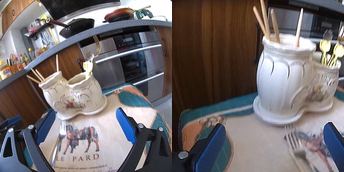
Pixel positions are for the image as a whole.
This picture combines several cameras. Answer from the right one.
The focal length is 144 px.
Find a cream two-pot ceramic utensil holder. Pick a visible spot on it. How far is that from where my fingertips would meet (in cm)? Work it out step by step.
Where the fingertips would meet: pixel (272, 125), depth: about 13.1 cm
Cream two-pot ceramic utensil holder: pixel (286, 79), depth: about 20.4 cm
Forward = object depth - fingertip depth = 20.4 - 13.1 = 7.3 cm
Right of the fingertips: about 2.0 cm
Down from the fingertips: about -4.6 cm
Straight-line distance = sqrt(forward^2 + right^2 + down^2) = sqrt(7.3^2 + 2.0^2 + (-4.6)^2) = 8.9 cm
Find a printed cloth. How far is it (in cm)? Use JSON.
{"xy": [251, 168], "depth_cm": 18.4}
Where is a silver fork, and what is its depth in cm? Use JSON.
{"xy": [307, 166], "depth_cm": 19.5}
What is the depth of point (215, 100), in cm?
52.2
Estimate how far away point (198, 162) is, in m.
0.064
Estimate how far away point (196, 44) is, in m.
0.389
